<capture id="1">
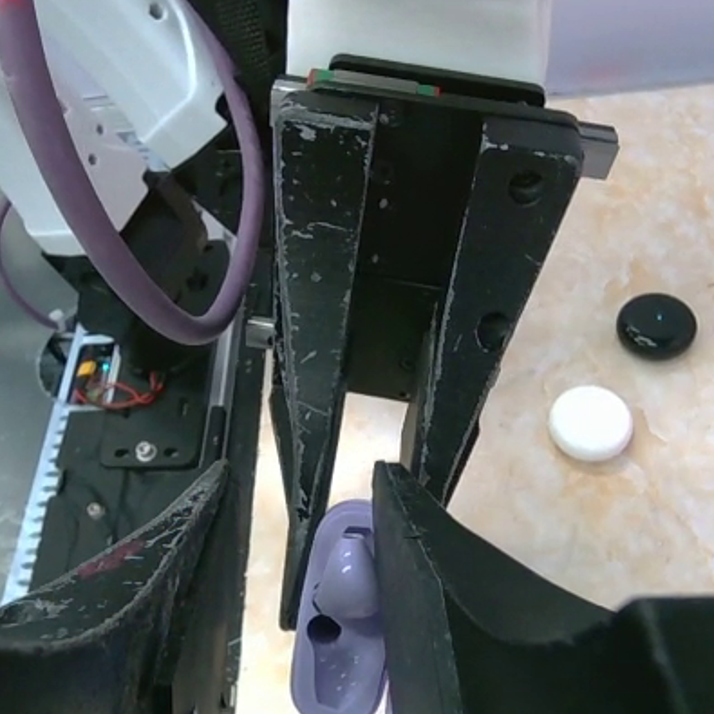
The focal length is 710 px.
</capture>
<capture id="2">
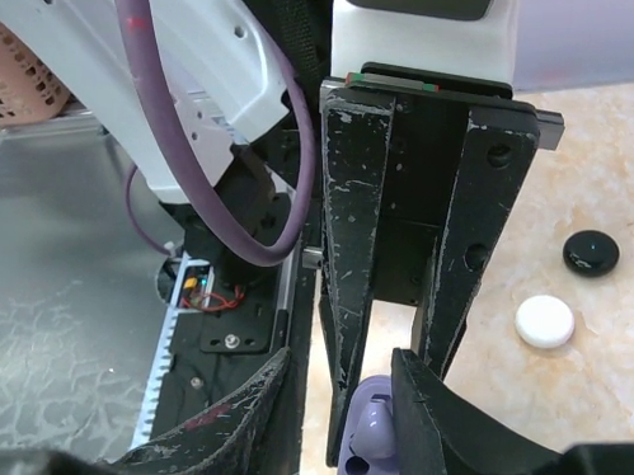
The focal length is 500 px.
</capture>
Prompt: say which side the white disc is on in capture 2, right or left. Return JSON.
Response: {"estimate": "right"}

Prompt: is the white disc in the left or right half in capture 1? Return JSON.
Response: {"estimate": "right"}

